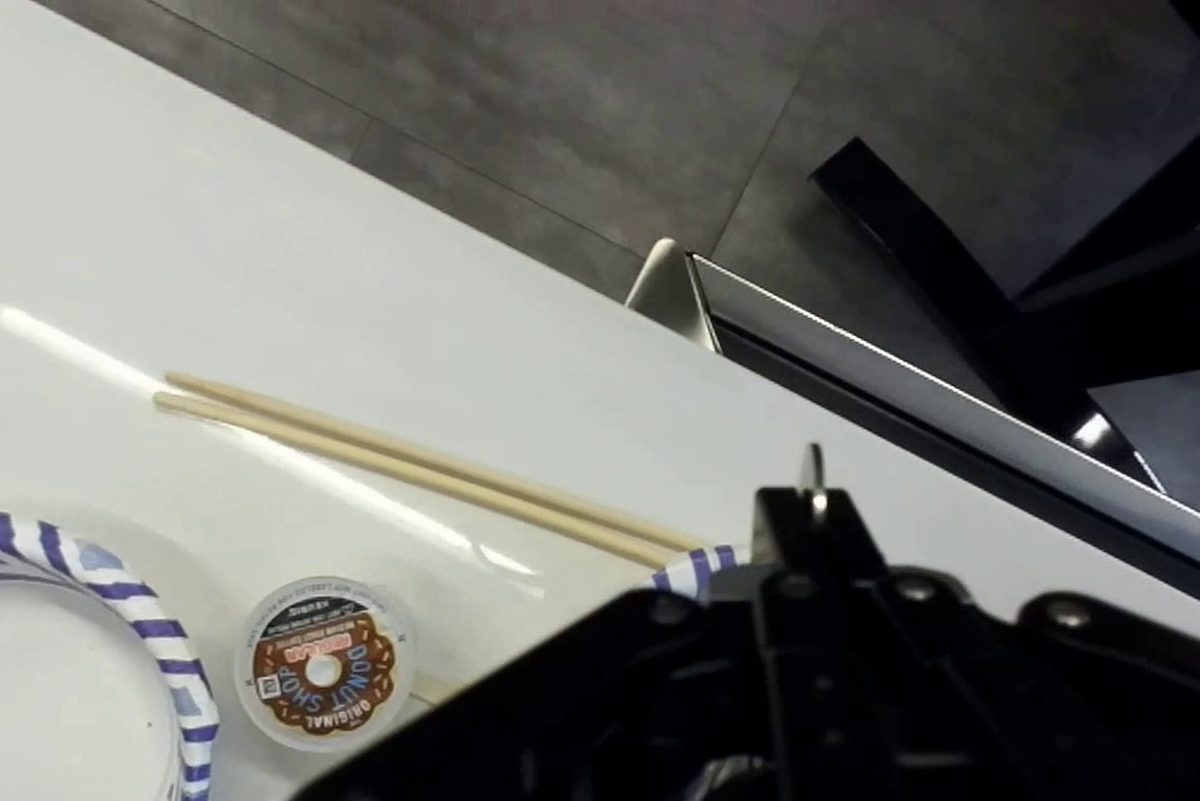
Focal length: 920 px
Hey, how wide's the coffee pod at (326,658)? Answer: 5.0 cm.
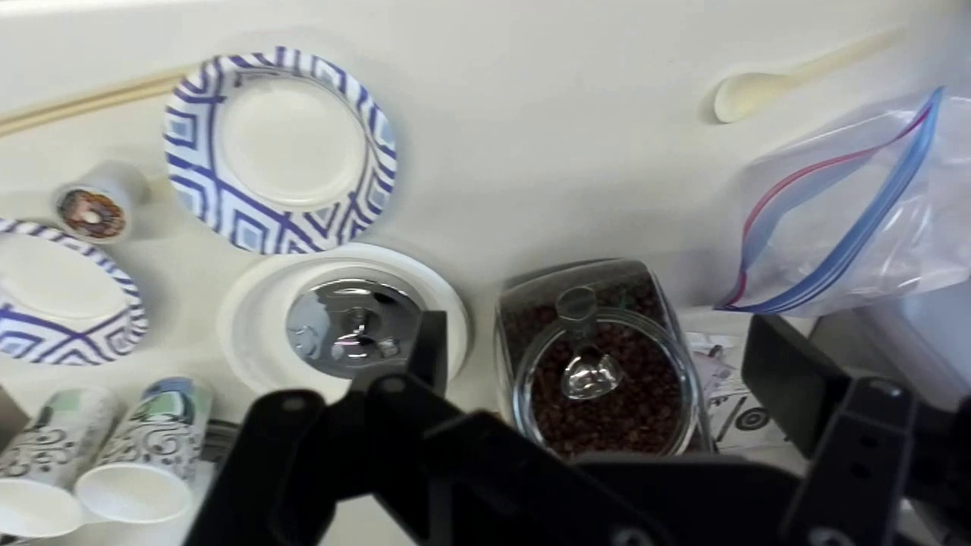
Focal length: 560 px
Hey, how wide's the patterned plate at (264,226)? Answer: 15.5 cm.
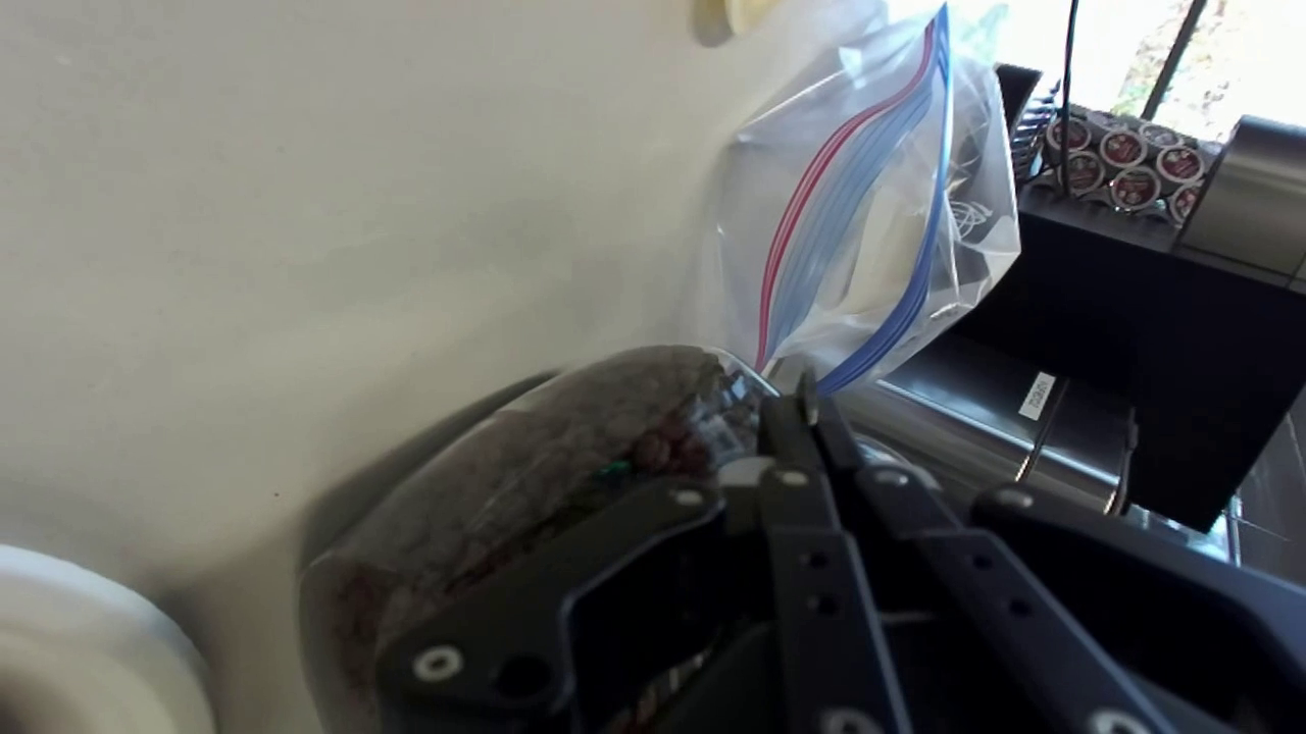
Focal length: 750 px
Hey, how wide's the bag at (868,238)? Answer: 13.5 cm.
